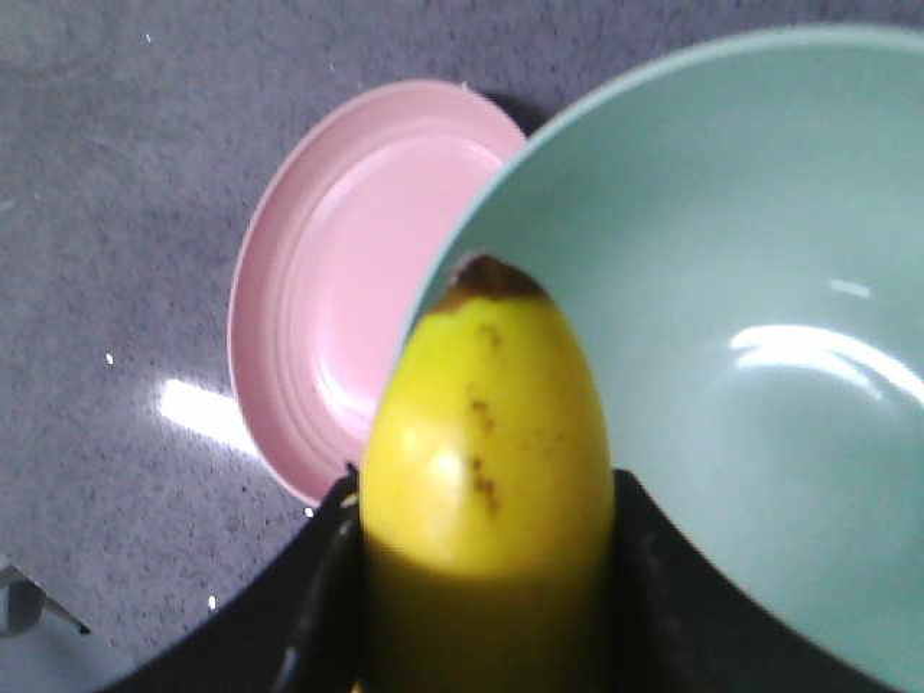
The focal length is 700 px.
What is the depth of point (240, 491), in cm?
39.4
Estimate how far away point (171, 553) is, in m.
0.417
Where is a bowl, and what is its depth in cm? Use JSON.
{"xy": [716, 215], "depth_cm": 22.6}
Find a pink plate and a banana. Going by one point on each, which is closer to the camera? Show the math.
Pink plate: pixel (357, 212), depth ≈ 37.7 cm
Banana: pixel (488, 506), depth ≈ 8.7 cm
Depths: 8.7 < 37.7
Closer to the camera: banana
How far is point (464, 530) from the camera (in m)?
0.087
